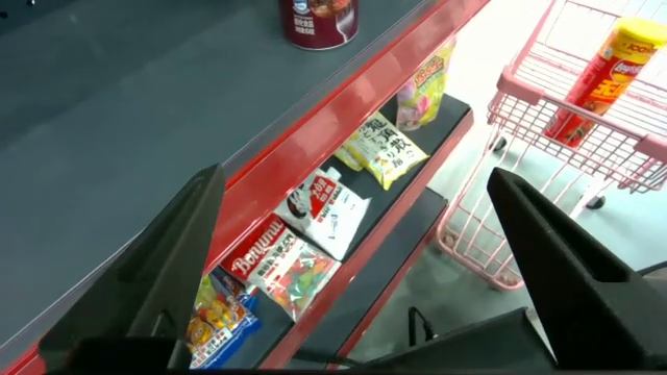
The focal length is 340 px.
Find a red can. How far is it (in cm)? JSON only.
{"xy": [320, 21], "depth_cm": 26.5}
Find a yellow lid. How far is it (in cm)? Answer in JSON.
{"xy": [644, 30], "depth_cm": 48.6}
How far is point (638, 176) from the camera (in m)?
0.546
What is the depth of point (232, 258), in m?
0.574
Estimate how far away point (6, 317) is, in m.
0.173
